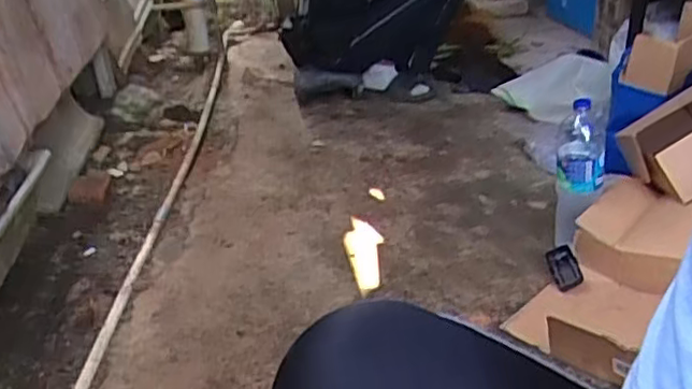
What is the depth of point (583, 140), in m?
1.214
